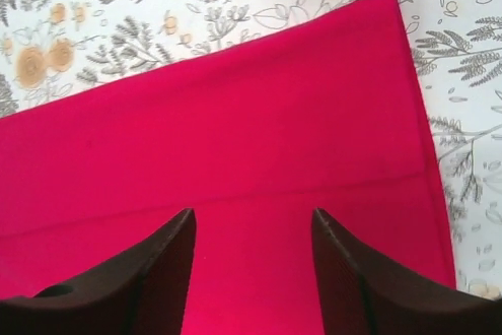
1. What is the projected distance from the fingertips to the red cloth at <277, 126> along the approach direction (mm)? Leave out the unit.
112
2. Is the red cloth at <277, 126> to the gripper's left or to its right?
right
